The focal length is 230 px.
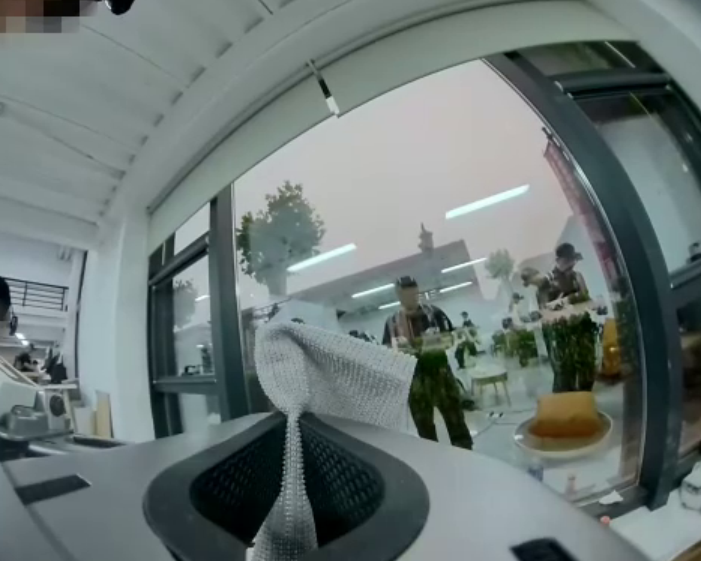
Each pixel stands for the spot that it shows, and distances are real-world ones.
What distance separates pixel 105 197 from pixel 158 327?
4.877 feet

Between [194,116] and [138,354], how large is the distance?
164.8cm

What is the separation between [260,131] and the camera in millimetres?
1019

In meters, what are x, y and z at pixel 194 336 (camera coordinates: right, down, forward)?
(-0.939, 0.339, 1.135)

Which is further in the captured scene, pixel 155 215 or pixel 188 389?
pixel 155 215

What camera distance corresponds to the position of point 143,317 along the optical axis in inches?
47.68

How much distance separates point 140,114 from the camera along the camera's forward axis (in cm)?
95.9

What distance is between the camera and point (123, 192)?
127.7cm

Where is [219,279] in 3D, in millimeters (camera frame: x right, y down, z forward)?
(-648, -12, 1008)

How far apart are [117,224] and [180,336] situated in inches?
49.82

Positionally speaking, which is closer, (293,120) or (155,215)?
(293,120)

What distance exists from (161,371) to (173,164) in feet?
4.964

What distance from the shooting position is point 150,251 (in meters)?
1.320

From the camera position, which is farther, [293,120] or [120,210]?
[120,210]

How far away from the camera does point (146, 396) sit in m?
1.038

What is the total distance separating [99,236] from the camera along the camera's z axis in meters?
1.452

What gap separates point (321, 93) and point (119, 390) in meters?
2.115

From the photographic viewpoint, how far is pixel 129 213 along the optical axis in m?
1.304

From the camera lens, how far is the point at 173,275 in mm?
1225

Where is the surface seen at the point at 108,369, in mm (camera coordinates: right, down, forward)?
(-1651, 612, 943)

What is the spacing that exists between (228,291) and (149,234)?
3.783 ft
